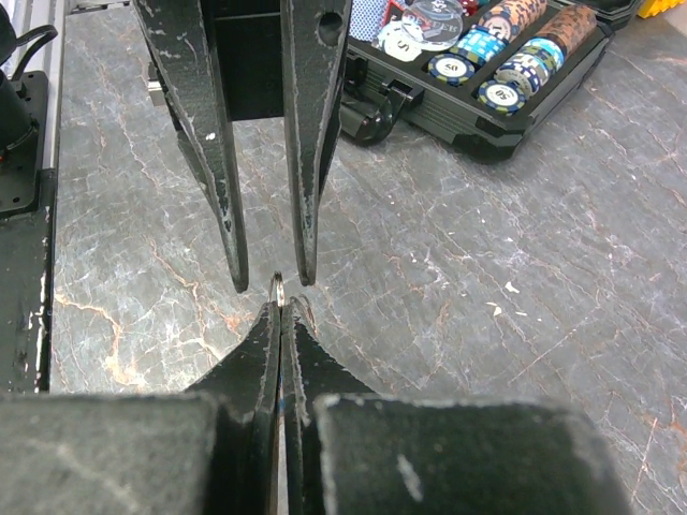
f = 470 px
Measured at the fingertips, my distance to the case near (391, 91) is 325 millimeters.
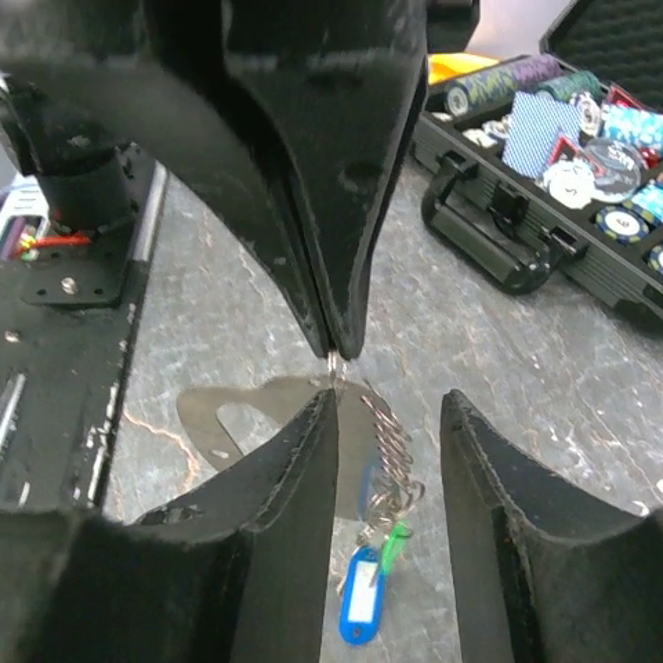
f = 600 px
Measured at the fingertips, my distance to the blue tag near (362, 576) is 206 millimeters.
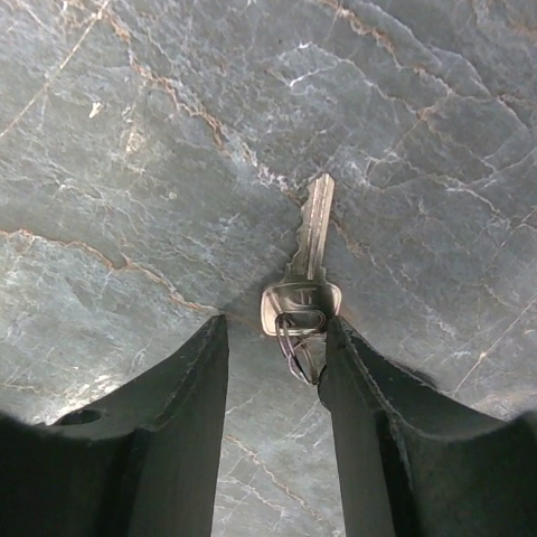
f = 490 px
Measured at the fingertips, my distance to the silver key near (302, 297) is 13 millimeters.
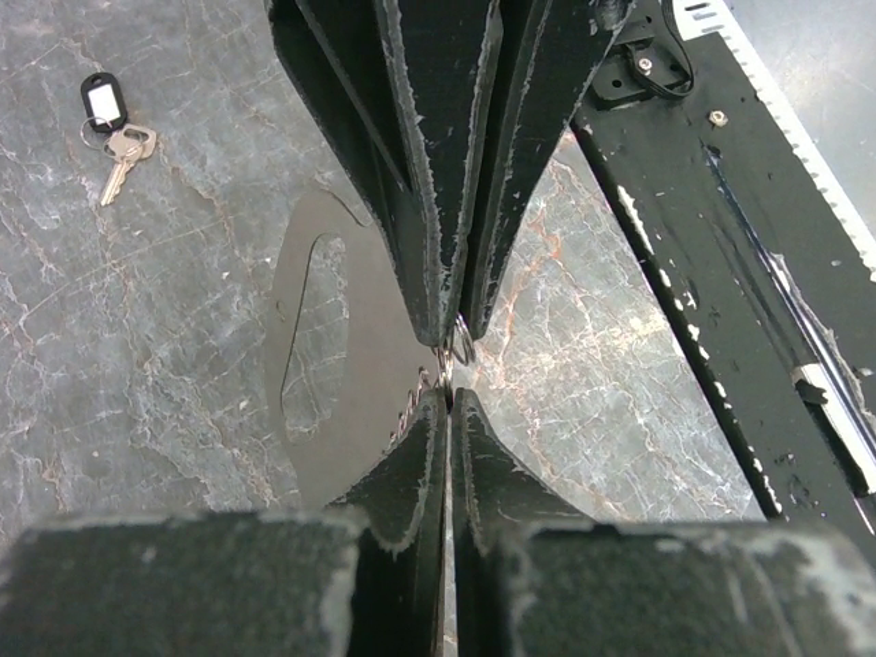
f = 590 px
Measured at the fingertips, my distance to the black-tag key is 336 millimeters.
